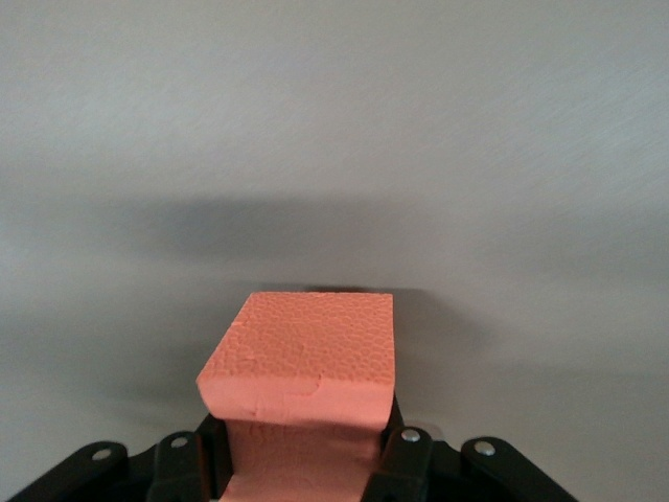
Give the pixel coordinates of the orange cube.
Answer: (x=308, y=357)
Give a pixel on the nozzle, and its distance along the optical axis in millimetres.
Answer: No nozzle in this image.
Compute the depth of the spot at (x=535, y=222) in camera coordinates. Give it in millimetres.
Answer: 176
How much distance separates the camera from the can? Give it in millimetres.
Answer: Not in this picture.
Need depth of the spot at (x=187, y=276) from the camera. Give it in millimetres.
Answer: 215
